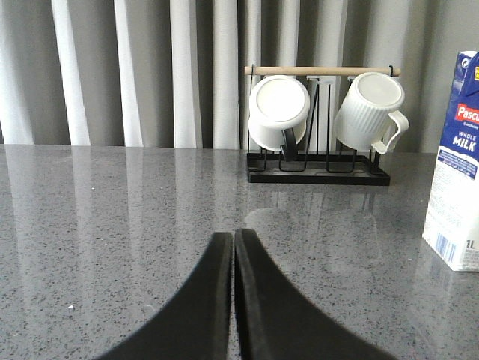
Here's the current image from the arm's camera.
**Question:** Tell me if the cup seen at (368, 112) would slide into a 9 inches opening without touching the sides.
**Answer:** Yes.

